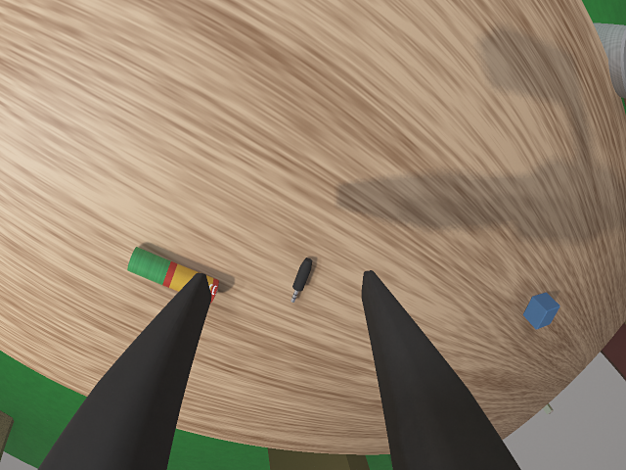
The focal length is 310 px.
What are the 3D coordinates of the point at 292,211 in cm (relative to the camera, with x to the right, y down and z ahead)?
(-1.3, -1.5, 20.3)

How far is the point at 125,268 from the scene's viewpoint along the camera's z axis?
0.199 metres

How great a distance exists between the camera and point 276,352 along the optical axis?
26.7 cm

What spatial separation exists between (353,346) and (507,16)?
31.8 centimetres

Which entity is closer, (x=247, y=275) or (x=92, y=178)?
(x=92, y=178)

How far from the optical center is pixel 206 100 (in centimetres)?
15.8

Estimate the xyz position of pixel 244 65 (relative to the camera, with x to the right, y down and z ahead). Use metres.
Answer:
(-0.039, -0.097, 0.153)

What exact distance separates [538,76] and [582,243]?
0.824 ft

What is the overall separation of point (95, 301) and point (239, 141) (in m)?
0.180

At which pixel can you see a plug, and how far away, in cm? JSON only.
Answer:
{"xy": [301, 277], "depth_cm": 22.0}

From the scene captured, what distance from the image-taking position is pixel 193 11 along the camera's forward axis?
0.131m

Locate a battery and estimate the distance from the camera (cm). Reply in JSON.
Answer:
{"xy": [164, 271], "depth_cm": 18.8}

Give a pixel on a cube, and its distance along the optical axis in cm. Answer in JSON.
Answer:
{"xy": [541, 310], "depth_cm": 29.8}

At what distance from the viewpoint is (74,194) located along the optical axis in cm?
16.4

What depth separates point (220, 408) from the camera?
30.2 centimetres

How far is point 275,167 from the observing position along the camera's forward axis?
0.186m

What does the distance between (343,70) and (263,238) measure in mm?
122

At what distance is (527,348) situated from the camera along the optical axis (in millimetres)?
390

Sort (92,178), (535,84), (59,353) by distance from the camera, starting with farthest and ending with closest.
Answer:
1. (59,353)
2. (535,84)
3. (92,178)

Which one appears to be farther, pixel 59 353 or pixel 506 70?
pixel 59 353
